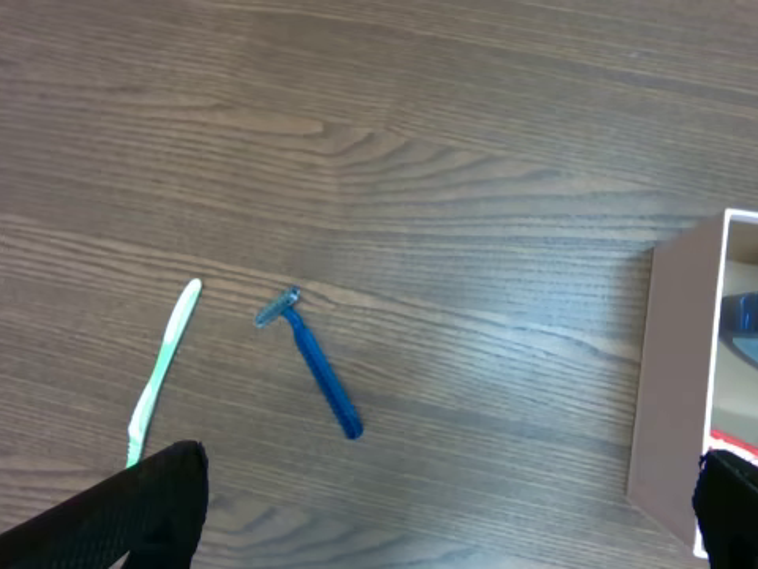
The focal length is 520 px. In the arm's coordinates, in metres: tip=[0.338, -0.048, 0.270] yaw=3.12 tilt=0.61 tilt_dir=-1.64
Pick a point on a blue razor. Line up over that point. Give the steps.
Blue razor: pixel (281, 307)
Going straight down, the gripper lands at: (441, 392)
Error right in the image ≈ -0.116 m
Error up in the image ≈ 0.059 m
Image right, in the arm's axes = (cos(yaw), sin(yaw)) = (cos(3.12), sin(3.12)) = (-1.000, 0.022)
Image up, in the arm's axes = (-sin(yaw), cos(yaw)) = (-0.022, -1.000)
Move = error right × image right + error up × image up = -0.116 × (-1.000, 0.022) + 0.059 × (-0.022, -1.000) = (0.115, -0.062) m
New position = tip + move = (0.338, -0.048) + (0.115, -0.062) = (0.453, -0.110) m
Distance to move = √(0.115² + (-0.062)²) = 0.131 m
Lined up before the move (within 0.02 m)? 0.131 ≥ 0.02, so no
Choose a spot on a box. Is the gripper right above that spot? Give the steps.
Box: pixel (750, 250)
Going straight down, the gripper lands at: (441, 392)
Error right in the image ≈ 0.208 m
Error up in the image ≈ 0.098 m
Image right, in the arm's axes = (cos(yaw), sin(yaw)) = (cos(3.12), sin(3.12)) = (-1.000, 0.022)
Image up, in the arm's axes = (-sin(yaw), cos(yaw)) = (-0.022, -1.000)
Move = error right × image right + error up × image up = 0.208 × (-1.000, 0.022) + 0.098 × (-0.022, -1.000) = (-0.210, -0.093) m
New position = tip + move = (0.338, -0.048) + (-0.210, -0.093) = (0.128, -0.141) m
Distance to move = √((-0.210)² + (-0.093)²) = 0.230 m
Lined up (within 0.02 m)? 0.230 ≥ 0.02, so no
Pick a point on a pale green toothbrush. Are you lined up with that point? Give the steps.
Pale green toothbrush: pixel (190, 294)
Going straight down, the gripper lands at: (441, 392)
Error right in the image ≈ -0.183 m
Error up in the image ≈ 0.067 m
Image right, in the arm's axes = (cos(yaw), sin(yaw)) = (cos(3.12), sin(3.12)) = (-1.000, 0.022)
Image up, in the arm's axes = (-sin(yaw), cos(yaw)) = (-0.022, -1.000)
Move = error right × image right + error up × image up = -0.183 × (-1.000, 0.022) + 0.067 × (-0.022, -1.000) = (0.182, -0.071) m
New position = tip + move = (0.338, -0.048) + (0.182, -0.071) = (0.520, -0.119) m
Distance to move = √(0.182² + (-0.071)²) = 0.195 m
Lined up (within 0.02 m)? 0.195 ≥ 0.02, so no
